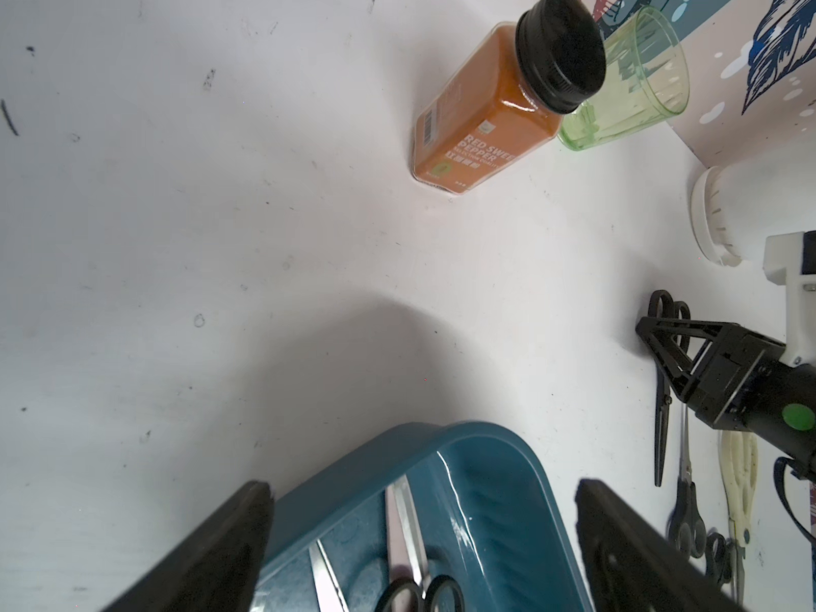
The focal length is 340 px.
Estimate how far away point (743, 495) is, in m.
0.398
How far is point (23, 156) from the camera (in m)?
0.134
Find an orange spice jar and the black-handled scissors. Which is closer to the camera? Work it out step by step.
Orange spice jar: pixel (531, 73), depth ≈ 14.3 cm
Black-handled scissors: pixel (667, 307), depth ≈ 34.8 cm
Depths: 14.3 < 34.8
Answer: orange spice jar
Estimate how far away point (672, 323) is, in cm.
30.6
